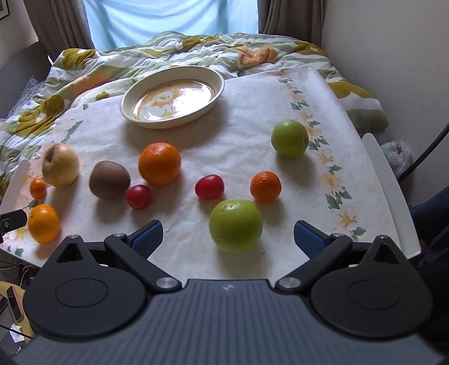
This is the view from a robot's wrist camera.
1. Of the plate and the green fruit seen at [236, 223], which is a longer way from the camera?
The plate.
2. Looking at the green fruit seen at [236, 223], how wide is it?
Roughly 50 mm.
